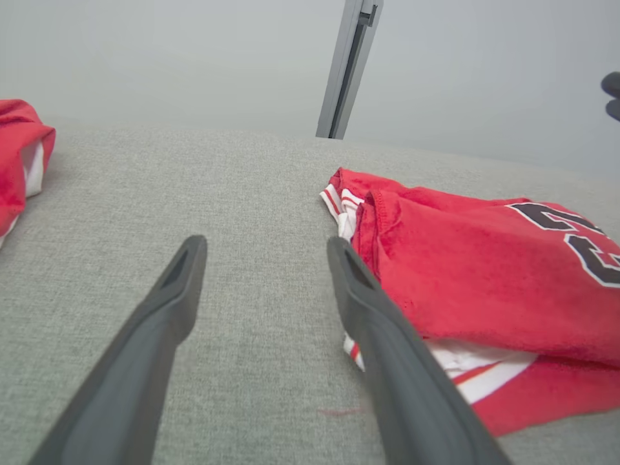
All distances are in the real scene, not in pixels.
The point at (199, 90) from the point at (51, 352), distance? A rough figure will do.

About 0.59m

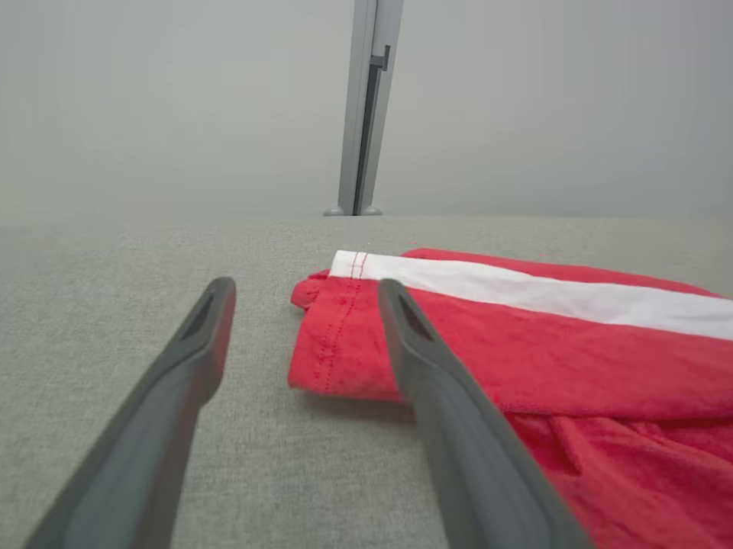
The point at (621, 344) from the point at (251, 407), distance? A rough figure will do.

About 0.17m

